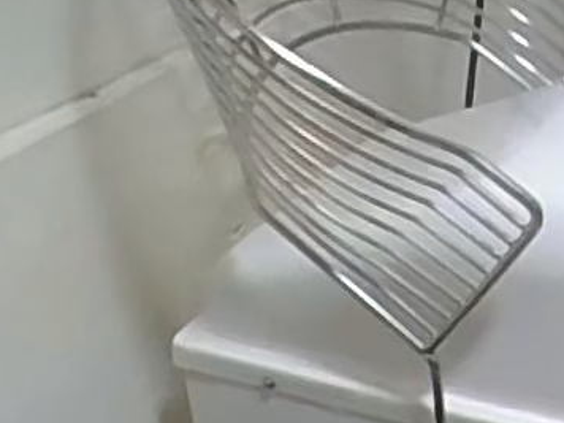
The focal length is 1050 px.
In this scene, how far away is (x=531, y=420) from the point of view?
2.257 ft

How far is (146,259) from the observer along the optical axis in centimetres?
95.4

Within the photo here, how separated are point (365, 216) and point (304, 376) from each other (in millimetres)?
177

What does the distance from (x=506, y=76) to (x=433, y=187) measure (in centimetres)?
42.7

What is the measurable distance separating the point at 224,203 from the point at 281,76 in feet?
1.23

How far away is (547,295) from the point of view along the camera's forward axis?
64.3cm

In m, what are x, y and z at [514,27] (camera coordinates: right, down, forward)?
(0.216, -0.171, 0.959)

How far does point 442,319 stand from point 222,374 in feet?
0.73

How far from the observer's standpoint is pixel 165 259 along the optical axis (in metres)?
0.96

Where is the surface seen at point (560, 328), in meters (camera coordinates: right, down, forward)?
(0.179, 0.076, 0.663)

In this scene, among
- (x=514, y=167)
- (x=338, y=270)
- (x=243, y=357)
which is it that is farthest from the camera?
(x=514, y=167)

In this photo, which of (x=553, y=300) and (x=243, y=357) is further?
(x=243, y=357)

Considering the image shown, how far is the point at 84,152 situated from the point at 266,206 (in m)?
0.25

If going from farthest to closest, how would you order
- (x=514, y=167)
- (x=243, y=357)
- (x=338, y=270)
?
(x=514, y=167), (x=243, y=357), (x=338, y=270)

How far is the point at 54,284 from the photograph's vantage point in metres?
0.94

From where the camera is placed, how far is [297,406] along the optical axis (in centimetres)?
79.2

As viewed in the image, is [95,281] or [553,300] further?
[95,281]

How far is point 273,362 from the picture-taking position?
788mm

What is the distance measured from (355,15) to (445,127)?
0.13 m

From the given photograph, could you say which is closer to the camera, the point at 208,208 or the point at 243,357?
the point at 243,357

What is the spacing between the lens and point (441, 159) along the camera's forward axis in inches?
23.90

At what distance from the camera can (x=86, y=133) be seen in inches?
34.94

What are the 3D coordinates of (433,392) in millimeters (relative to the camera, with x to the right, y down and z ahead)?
(103, 123, 710)
